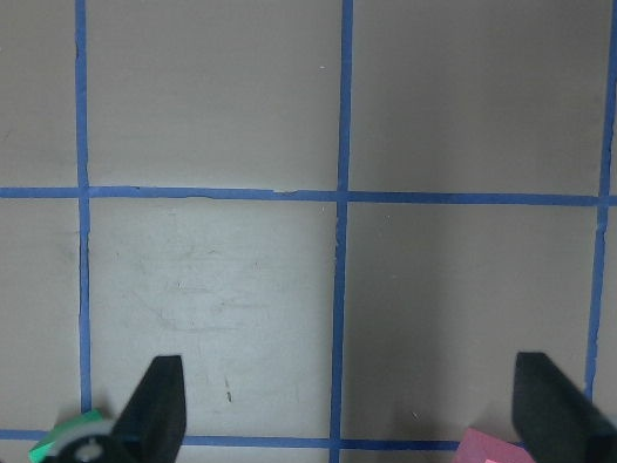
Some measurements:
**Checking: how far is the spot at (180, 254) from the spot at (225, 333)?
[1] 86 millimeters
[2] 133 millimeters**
1

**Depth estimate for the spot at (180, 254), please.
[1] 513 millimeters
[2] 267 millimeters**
1

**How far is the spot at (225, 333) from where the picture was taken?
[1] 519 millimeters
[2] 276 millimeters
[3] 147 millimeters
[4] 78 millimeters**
1

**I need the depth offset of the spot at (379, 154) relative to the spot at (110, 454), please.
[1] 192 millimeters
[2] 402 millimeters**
2

